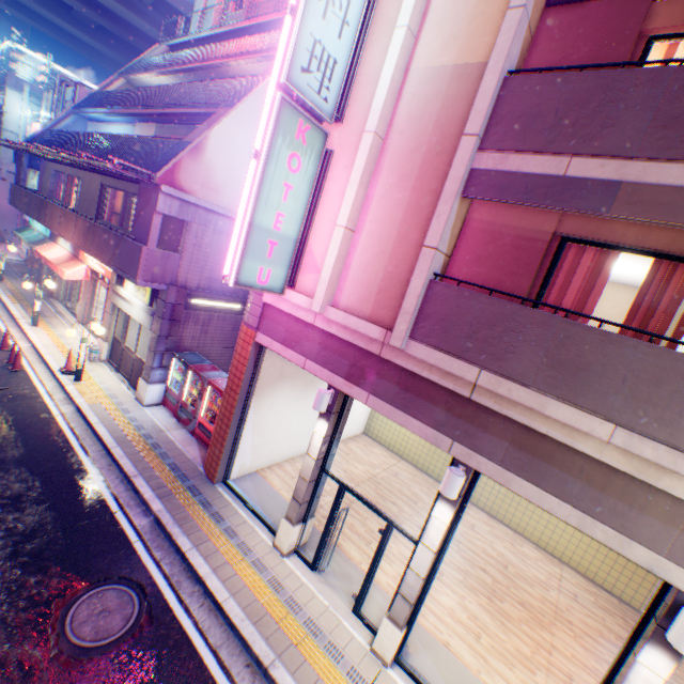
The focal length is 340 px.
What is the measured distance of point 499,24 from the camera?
5363 millimetres

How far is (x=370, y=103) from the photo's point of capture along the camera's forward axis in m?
6.73

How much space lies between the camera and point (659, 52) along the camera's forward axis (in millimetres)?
6074

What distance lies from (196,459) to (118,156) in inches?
440

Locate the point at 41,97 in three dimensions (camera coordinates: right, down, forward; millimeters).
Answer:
(-23930, -19425, 27203)

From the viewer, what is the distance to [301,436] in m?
11.9

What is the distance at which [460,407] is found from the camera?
5.63 m

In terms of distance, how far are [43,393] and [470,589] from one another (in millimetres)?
14097

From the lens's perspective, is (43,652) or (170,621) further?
(170,621)

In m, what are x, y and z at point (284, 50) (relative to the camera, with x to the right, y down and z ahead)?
(-0.96, -4.91, 5.77)

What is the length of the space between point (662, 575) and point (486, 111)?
6622mm

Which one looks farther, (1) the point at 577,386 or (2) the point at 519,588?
(2) the point at 519,588

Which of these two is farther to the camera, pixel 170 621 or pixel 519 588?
pixel 519 588

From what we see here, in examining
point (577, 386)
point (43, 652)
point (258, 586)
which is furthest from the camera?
point (258, 586)

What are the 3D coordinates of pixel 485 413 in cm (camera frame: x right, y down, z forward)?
(227, 112, 540)

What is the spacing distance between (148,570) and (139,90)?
21.3 meters

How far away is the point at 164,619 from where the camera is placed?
6.10 metres

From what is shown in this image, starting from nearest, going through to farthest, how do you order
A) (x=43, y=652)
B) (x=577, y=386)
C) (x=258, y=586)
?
(x=577, y=386) → (x=43, y=652) → (x=258, y=586)

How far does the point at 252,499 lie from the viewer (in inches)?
367

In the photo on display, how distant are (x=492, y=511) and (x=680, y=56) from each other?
41.7ft

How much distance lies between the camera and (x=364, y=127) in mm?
6410

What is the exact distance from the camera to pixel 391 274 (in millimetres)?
6379

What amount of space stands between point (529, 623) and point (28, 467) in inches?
500
